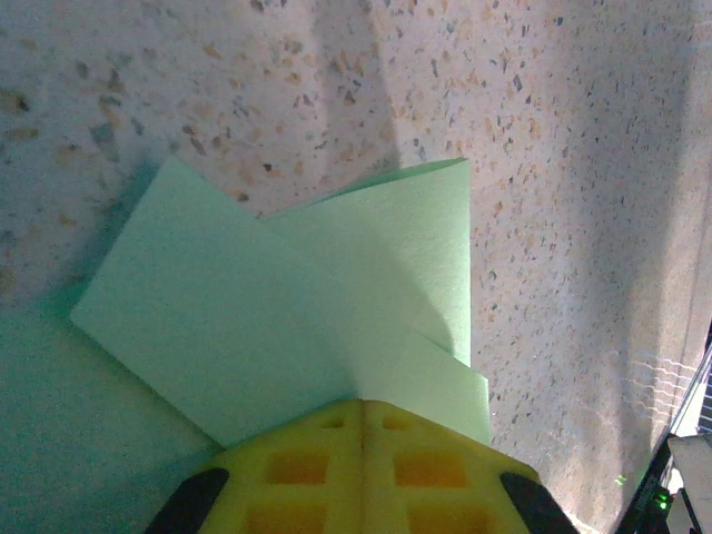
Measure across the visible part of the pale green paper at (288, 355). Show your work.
Actual size ≈ 3.4 cm
Opposite edges: (226, 445), (341, 281)
Size in the image = √((341 - 226)² + (445 - 281)²) = 200 px
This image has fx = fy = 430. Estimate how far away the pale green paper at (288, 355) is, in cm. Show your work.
Depth = focal length · actual size / size in the image = 430 · 3.4 / 200 = 7.3 cm
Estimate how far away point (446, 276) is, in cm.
10.2
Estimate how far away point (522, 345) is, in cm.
14.8
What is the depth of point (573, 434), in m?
0.213
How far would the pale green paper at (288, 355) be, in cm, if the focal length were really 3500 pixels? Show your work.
Depth = focal length · actual size / size in the image = 3500 · 3.4 / 200 = 59.5 cm
